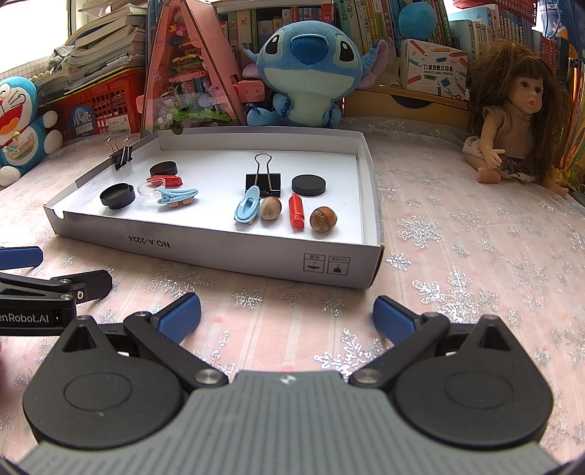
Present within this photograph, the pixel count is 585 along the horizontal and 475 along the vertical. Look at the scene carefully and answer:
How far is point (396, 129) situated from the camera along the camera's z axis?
1.337 ft

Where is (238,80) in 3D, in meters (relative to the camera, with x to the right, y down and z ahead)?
(-0.081, -0.246, 0.387)

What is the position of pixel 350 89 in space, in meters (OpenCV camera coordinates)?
(0.085, -0.200, 0.337)

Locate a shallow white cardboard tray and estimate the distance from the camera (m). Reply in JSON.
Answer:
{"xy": [219, 252], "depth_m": 0.165}

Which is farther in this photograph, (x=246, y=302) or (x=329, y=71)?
(x=329, y=71)

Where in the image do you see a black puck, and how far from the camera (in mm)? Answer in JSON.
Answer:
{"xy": [308, 185], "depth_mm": 256}

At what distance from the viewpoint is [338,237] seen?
0.205 metres

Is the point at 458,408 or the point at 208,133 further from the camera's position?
the point at 208,133

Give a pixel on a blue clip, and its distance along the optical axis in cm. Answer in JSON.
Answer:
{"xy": [247, 209], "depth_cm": 22.1}

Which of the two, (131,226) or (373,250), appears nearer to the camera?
(373,250)

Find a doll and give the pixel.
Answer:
(512, 120)

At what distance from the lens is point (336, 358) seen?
5.12 inches

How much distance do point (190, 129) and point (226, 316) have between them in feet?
1.009

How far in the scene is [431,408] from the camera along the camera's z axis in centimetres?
4.1

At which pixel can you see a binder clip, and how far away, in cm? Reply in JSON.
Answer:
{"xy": [263, 179], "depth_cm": 25.2}

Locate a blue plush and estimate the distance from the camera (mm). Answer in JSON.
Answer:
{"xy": [311, 69], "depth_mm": 302}

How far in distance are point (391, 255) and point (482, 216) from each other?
5.40 inches

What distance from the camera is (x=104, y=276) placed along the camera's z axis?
5.90 inches

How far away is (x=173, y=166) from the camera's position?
29.3cm

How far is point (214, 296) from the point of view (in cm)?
16.1

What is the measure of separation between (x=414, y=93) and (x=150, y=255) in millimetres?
459

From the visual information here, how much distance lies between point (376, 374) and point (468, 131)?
1.625ft

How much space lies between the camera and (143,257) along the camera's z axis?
0.606 ft
